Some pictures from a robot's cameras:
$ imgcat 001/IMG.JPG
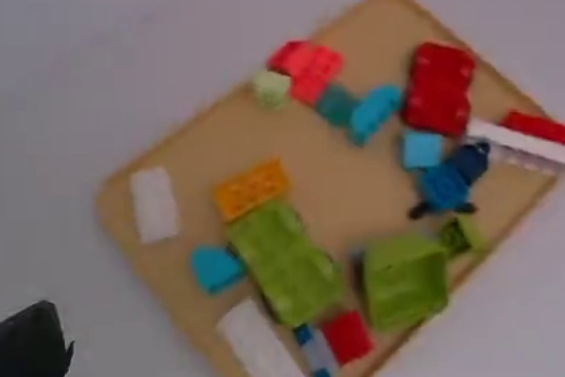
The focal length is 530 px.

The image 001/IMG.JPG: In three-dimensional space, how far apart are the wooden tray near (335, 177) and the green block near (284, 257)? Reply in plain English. The wooden tray near (335, 177) and the green block near (284, 257) are 0.093 m apart.
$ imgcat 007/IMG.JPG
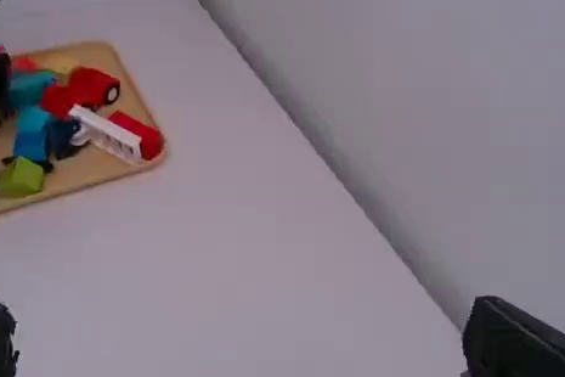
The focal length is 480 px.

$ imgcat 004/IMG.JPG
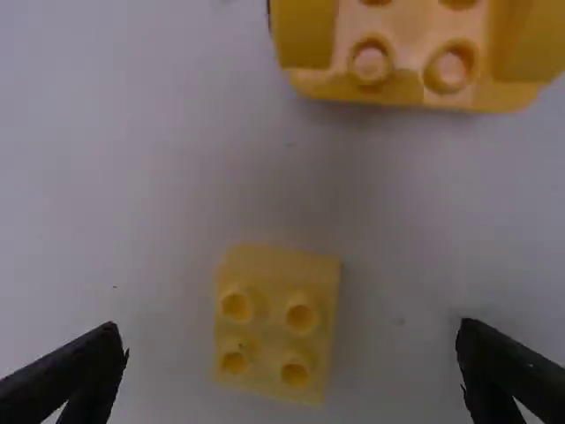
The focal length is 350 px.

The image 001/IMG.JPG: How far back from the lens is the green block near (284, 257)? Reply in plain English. The green block near (284, 257) appears at a camera distance of 0.420 m.
